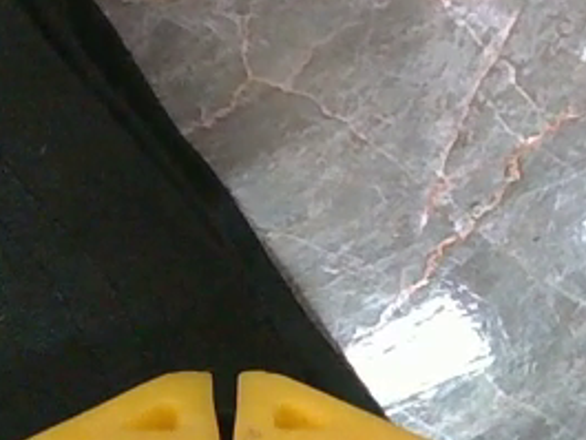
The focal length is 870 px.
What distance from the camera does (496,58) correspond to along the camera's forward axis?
12.9 centimetres

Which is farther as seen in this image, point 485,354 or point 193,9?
point 485,354

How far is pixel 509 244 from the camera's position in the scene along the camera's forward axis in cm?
14.0

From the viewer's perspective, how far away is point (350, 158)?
0.439 feet

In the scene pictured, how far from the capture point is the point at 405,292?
0.14m

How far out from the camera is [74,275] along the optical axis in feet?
0.41

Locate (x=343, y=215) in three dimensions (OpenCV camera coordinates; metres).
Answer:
(0.008, -0.001, 0.137)

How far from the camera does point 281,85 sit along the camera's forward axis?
0.423 feet

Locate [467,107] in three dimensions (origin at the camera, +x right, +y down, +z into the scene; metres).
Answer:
(0.026, -0.017, 0.131)

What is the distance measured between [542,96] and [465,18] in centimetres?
1.7

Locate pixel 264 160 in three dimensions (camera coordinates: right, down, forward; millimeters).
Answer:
(-5, -9, 133)

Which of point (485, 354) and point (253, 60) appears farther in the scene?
point (485, 354)

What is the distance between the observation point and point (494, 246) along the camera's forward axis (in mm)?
140

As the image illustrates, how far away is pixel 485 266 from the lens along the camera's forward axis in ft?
0.47

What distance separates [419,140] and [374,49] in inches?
0.62

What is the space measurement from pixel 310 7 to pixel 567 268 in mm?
59

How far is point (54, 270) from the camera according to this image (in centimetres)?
12.5

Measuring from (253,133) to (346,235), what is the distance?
0.073 ft

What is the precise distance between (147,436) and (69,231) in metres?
0.05

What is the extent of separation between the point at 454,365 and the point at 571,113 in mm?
45
